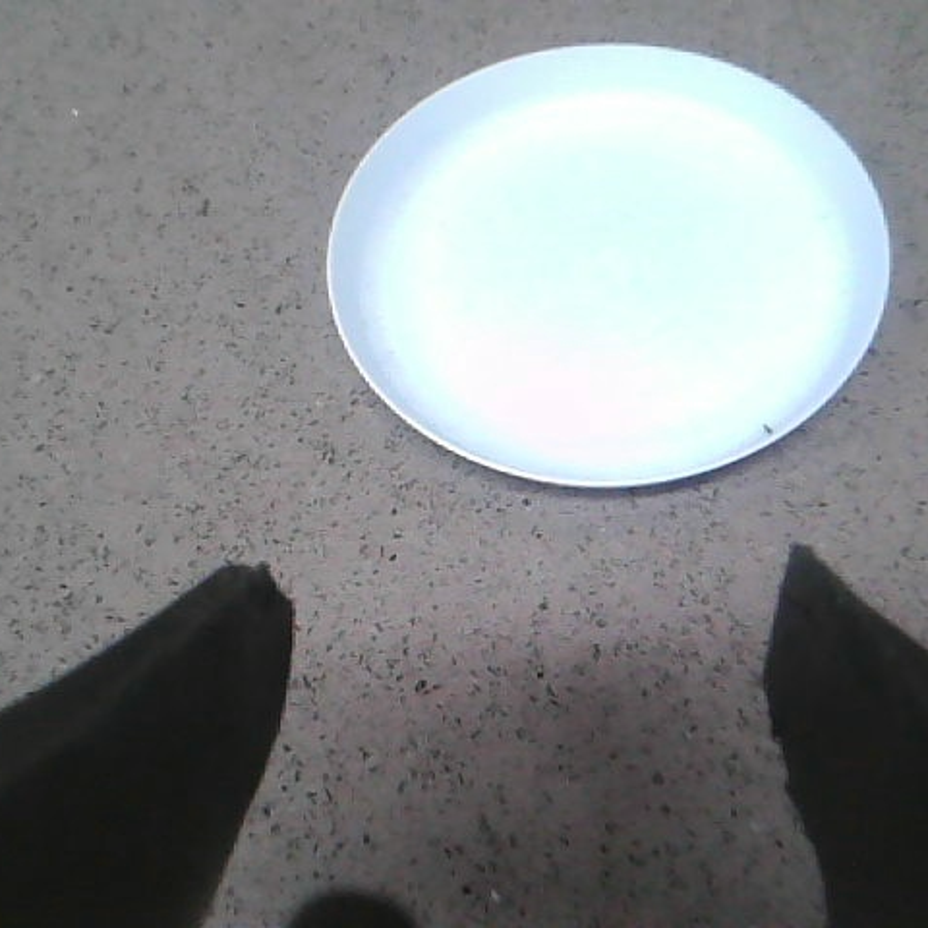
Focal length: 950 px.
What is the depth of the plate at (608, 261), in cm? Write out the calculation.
True size: about 18.3 cm
Opposite edges: (327, 265), (888, 265)
Size in the image = 888 - 327 = 561 px
Depth = focal length * true size / size in the image = 950 * 18.3 / 561 = 31.0 cm
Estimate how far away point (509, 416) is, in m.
0.307
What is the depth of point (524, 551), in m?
0.284
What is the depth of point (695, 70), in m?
0.360
